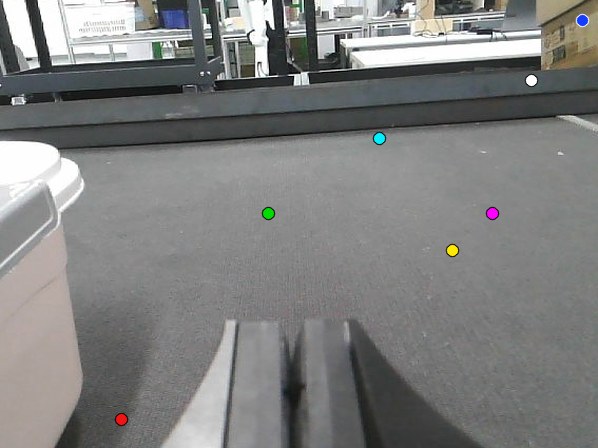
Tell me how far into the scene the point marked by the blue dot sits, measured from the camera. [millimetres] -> 892 mm
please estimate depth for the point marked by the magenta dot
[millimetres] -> 539 mm
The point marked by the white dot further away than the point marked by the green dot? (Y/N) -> Y
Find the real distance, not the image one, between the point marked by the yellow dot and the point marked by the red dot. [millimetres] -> 304 mm
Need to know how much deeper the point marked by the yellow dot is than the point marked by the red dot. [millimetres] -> 163 mm
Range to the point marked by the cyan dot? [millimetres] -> 856 mm
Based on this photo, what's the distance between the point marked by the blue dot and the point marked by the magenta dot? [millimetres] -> 559 mm
